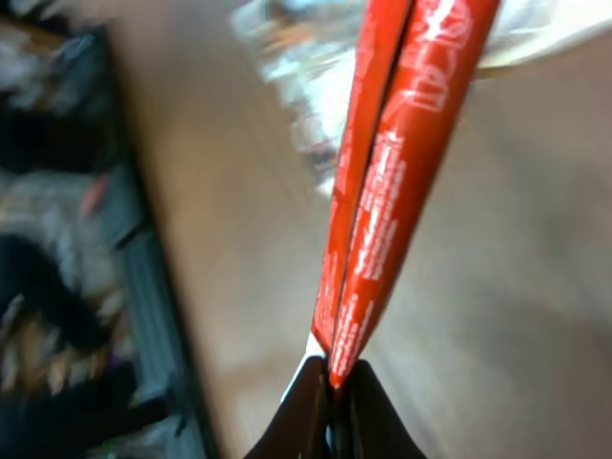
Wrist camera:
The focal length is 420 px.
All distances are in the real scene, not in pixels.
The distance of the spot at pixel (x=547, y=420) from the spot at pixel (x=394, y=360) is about 8.3cm.
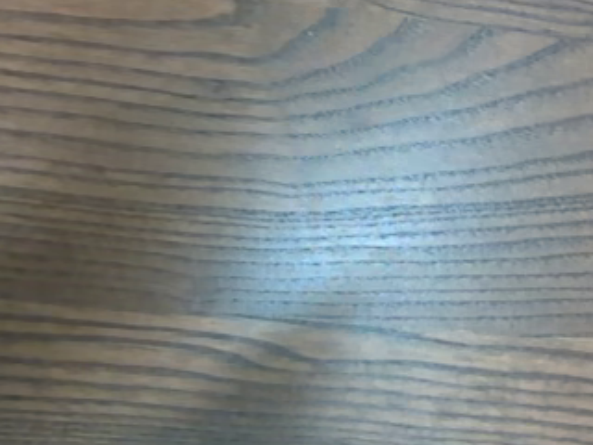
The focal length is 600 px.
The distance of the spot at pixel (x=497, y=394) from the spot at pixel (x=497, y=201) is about 7.5cm.
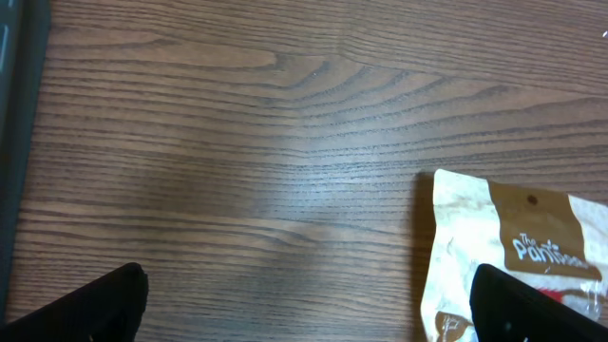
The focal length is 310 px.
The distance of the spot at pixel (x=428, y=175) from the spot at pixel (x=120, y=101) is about 23.4cm.
